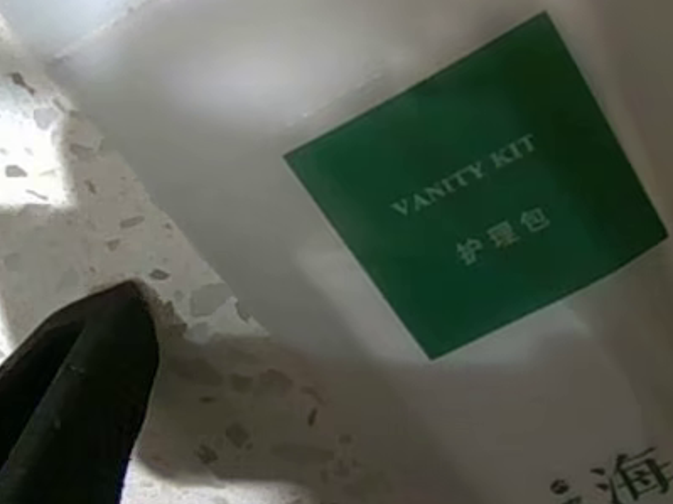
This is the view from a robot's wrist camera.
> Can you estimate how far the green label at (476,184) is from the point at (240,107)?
2.5 cm.
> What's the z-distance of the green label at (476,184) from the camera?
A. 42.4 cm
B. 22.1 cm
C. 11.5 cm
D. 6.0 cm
C
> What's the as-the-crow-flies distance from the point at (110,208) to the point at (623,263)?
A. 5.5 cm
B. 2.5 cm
A
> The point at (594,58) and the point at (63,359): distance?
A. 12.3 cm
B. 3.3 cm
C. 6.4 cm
C
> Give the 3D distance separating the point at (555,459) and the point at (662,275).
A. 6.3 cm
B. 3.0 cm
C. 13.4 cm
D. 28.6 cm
B
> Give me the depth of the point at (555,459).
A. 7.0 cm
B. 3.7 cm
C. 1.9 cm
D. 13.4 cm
D
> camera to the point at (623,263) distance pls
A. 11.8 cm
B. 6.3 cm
A
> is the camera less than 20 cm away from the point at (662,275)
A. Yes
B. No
A
